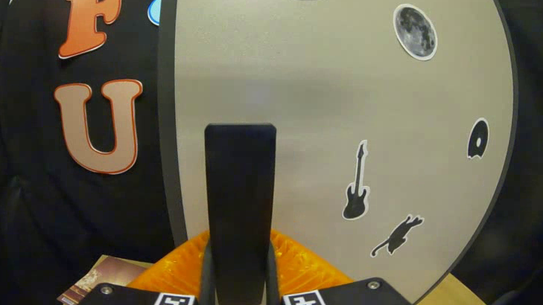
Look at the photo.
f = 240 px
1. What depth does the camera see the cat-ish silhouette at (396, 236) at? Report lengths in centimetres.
18.0 cm.
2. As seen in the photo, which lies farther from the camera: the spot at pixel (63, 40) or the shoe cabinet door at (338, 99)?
The spot at pixel (63, 40).
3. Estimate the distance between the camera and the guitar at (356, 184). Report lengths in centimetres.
15.7 cm.
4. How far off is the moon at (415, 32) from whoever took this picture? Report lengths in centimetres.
13.0 cm.
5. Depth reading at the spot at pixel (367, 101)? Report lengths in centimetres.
14.2 cm.
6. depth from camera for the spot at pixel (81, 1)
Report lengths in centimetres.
43.7 cm.
